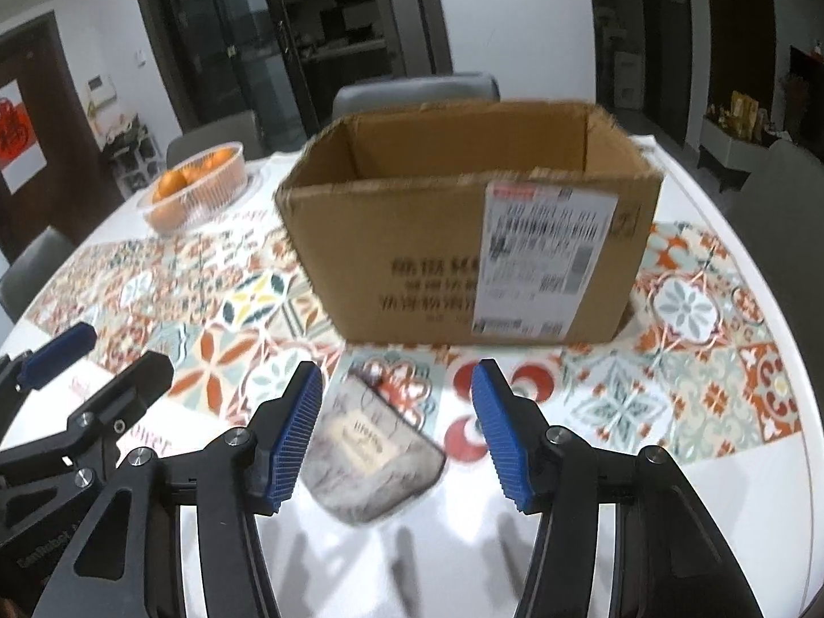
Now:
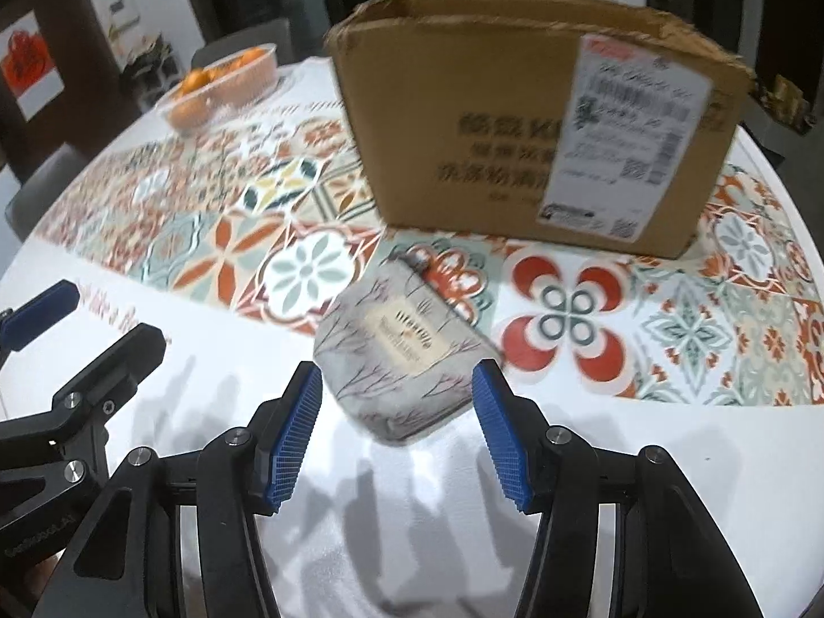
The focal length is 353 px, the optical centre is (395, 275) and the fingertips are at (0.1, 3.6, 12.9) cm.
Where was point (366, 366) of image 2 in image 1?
[332, 469]
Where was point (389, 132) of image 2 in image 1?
[335, 275]
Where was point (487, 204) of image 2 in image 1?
[427, 324]
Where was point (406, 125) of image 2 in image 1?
[348, 270]
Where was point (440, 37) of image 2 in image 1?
[364, 201]
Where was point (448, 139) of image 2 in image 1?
[385, 279]
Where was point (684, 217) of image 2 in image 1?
[611, 306]
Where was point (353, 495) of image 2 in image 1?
[327, 568]
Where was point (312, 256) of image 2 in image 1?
[285, 372]
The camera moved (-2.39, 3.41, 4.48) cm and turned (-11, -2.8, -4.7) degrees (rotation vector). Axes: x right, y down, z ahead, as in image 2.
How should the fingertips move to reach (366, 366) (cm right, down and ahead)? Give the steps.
Same point in image 1: (332, 469)
Lens distortion: too large to triangulate
Estimated depth ≈ 17.3 cm
Right of the camera ≈ -1.5 cm
Down from the camera ≈ 4.6 cm
Offset = (right, down, depth) − fingertips = (-1.5, 4.6, 17.3) − (0.1, 3.6, 12.9) = (-1.6, 1.0, 4.4) cm
Between the fingers? no
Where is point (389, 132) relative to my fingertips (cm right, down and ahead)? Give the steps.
Same point in image 1: (335, 275)
Lens distortion: too large to triangulate
Estimated depth ≈ 19.3 cm
Right of the camera ≈ -0.4 cm
Down from the camera ≈ -8.3 cm
Offset = (right, down, depth) − fingertips = (-0.4, -8.3, 19.3) − (0.1, 3.6, 12.9) = (-0.5, -11.9, 6.4) cm
Between the fingers? no
